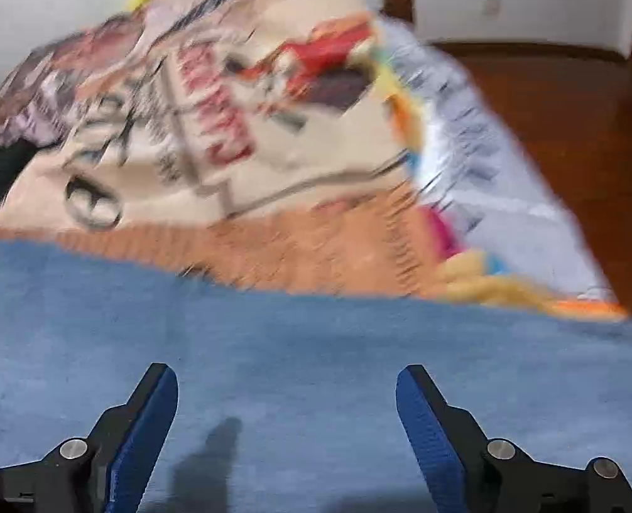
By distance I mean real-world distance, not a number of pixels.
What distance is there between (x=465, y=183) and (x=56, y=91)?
2.149 ft

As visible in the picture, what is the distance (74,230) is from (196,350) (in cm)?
19.0

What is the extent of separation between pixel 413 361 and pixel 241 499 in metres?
0.096

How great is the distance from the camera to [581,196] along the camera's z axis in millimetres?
937

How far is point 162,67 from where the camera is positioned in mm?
361

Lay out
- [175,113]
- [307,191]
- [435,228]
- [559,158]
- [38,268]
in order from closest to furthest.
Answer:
[38,268]
[435,228]
[307,191]
[175,113]
[559,158]

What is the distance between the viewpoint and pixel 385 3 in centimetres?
73.2

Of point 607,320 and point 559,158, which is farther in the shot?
point 559,158

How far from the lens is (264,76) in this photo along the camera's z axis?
376 mm

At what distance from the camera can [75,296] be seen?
18.9 centimetres

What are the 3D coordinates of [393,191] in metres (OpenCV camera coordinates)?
(0.059, -0.049, 0.286)

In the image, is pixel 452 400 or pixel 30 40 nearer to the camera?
pixel 452 400

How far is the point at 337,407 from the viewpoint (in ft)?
0.519

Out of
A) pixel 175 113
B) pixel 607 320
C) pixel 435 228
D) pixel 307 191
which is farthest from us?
pixel 175 113

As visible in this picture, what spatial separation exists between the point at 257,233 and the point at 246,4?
15.65 inches

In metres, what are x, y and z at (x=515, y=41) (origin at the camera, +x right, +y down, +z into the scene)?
(0.935, -0.992, 1.422)

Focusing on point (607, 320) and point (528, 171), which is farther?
point (528, 171)

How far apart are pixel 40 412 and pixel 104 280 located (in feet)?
0.278

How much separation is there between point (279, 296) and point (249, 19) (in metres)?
0.428

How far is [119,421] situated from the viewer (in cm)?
7.6

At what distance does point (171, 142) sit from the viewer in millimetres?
295

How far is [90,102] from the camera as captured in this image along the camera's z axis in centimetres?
52.0

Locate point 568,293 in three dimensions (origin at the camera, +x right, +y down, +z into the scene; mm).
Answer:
(188, 25, 243)
